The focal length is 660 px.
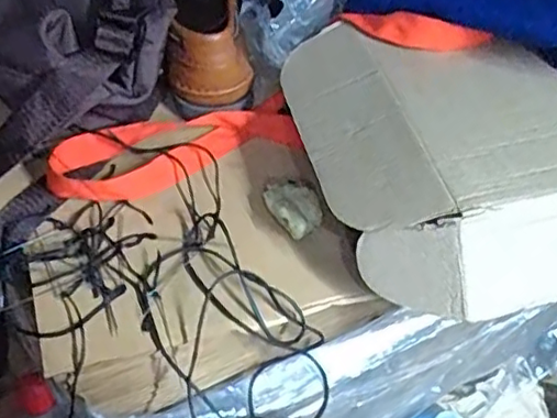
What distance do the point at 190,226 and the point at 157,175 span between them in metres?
0.046

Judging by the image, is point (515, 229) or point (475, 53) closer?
point (515, 229)

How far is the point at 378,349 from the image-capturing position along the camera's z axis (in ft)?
1.507

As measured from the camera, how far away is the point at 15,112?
468 millimetres

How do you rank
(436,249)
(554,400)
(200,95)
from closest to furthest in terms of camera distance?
(436,249) < (200,95) < (554,400)

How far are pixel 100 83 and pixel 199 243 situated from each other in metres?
0.133

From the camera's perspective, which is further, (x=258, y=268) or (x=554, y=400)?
(x=554, y=400)

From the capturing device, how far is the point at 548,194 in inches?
15.56

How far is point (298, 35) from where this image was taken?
1.650 ft

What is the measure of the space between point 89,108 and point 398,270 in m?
0.244

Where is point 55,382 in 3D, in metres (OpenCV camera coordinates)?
(-0.134, 0.104, 0.403)

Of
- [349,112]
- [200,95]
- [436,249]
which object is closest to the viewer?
[436,249]

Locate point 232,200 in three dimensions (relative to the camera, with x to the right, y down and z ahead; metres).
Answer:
(-0.033, -0.006, 0.478)

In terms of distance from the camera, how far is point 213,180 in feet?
1.593

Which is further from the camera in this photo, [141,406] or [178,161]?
[178,161]

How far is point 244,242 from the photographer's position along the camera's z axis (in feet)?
1.525

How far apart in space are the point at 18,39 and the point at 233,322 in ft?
0.797

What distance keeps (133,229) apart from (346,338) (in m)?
0.165

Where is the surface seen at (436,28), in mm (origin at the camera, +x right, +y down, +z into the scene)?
(112, -128, 469)

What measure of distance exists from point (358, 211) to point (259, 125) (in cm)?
14.1

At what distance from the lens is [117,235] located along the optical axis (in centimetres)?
45.4

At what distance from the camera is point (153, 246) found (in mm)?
453

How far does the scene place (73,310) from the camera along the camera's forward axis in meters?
0.420
